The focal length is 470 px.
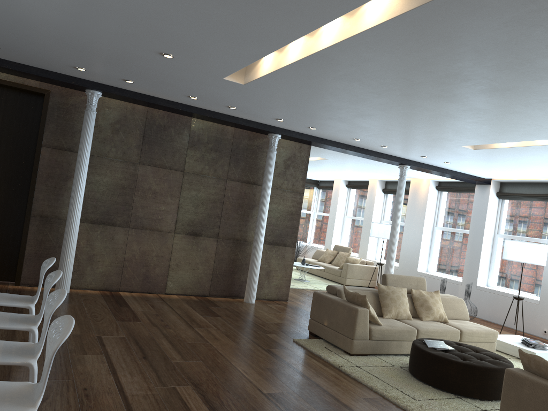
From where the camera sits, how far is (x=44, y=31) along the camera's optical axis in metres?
4.73

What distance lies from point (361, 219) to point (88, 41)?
11.1m

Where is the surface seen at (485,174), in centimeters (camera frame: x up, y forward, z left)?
(64, 966, -431)

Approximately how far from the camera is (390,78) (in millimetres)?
4561

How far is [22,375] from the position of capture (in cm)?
370

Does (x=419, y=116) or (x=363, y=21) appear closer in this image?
(x=363, y=21)

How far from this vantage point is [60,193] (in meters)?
6.89

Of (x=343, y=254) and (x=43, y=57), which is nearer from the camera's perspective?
(x=43, y=57)

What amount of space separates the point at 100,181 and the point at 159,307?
210cm

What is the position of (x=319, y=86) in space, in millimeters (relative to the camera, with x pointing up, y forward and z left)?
(1302, 5191, -500)

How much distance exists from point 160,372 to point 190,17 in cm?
303

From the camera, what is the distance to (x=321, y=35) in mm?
4115

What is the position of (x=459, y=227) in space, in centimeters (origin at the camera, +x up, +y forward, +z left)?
(-53, 1141, -446)

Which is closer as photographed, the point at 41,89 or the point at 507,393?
the point at 507,393

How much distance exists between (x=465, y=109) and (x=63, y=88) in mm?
5423

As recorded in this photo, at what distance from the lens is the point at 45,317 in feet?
9.77

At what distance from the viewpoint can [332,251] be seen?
1378cm

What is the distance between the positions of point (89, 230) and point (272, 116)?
323 centimetres

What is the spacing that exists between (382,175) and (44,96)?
8.49m

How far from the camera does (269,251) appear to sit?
847 cm

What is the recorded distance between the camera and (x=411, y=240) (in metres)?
12.2

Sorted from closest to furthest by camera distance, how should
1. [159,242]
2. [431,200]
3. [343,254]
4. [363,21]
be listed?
[363,21] → [159,242] → [431,200] → [343,254]

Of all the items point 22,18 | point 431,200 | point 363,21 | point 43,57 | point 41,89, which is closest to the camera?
point 363,21
